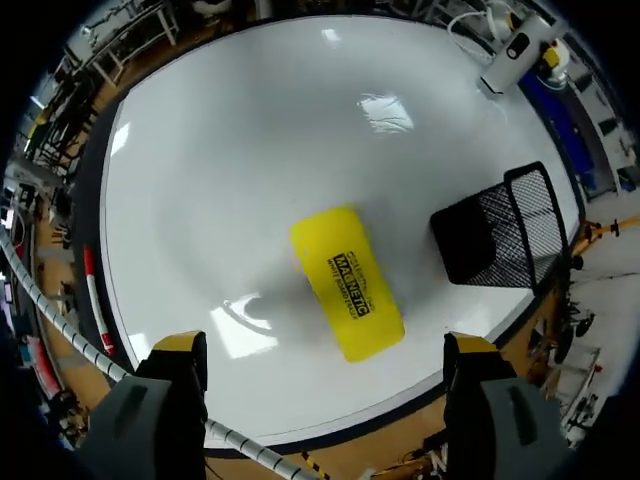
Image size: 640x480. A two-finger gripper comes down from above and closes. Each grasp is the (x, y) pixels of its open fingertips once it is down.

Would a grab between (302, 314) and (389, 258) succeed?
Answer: Yes

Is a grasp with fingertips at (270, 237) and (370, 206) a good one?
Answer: No

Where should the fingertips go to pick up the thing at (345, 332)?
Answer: [[304, 303], [385, 265]]

